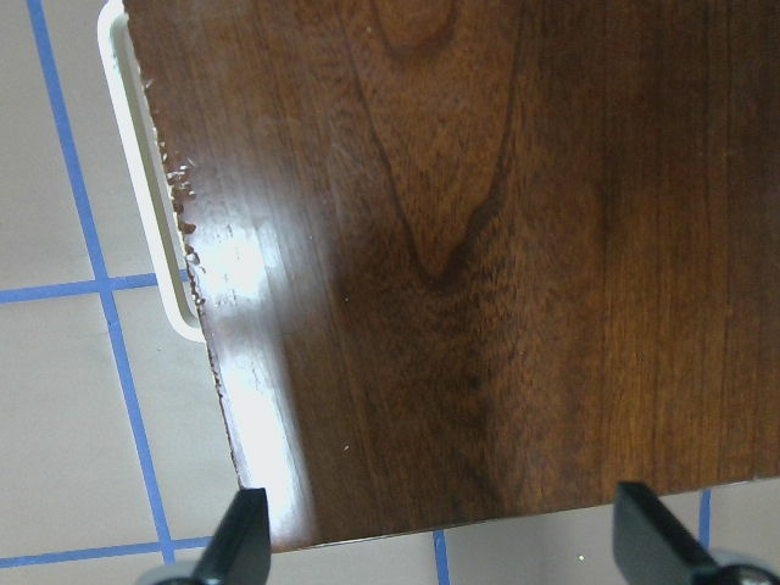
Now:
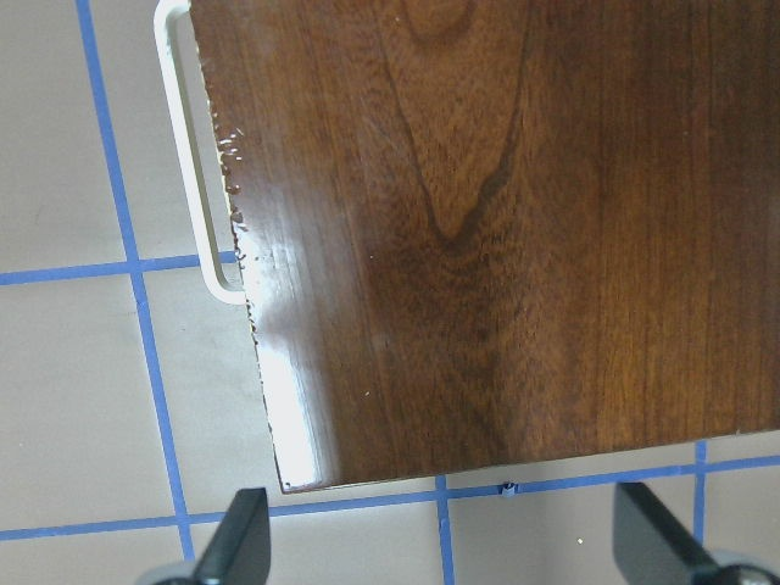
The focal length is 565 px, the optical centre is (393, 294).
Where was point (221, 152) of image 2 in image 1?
[171, 186]
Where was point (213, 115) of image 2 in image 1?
[161, 144]
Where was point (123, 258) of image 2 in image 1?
[91, 277]
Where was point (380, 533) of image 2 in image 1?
[373, 554]
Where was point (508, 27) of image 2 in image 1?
[497, 36]
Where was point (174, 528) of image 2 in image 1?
[158, 554]
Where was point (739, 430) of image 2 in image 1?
[756, 476]
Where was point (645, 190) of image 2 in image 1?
[654, 219]
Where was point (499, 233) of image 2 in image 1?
[490, 270]
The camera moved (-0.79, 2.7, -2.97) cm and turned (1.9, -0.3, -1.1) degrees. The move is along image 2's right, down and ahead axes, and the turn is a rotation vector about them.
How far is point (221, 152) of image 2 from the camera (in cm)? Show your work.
Match in image 1: (171, 186)
Lens distortion: small
Without the rotation = (171, 186) rotated by (-1.9, 0.3, 1.1) degrees = (178, 201)
Disparity in y = 201 - 152 = 49 px
Pixels from centre = 201 - 294 = -93 px
Depth = (focal length × move down - pixels from centre × move ahead) / disparity = (565 × 2.7 - (-93) × (-2.97)) / 49 = (1525.5 - 276.21) / 49 = 1249.29 / 49 = 25.5 cm
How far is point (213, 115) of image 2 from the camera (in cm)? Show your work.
Match in image 1: (161, 144)
Lens distortion: small
Without the rotation = (161, 144) rotated by (-1.9, 0.3, 1.1) degrees = (169, 160)
Disparity in y = 160 - 115 = 45 px
Pixels from centre = 160 - 294 = -134 px
Depth = (focal length × move down - pixels from centre × move ahead) / disparity = (565 × 2.7 - (-134) × (-2.97)) / 45 = (1525.5 - 397.98) / 45 = 1127.52 / 45 = 25.1 cm
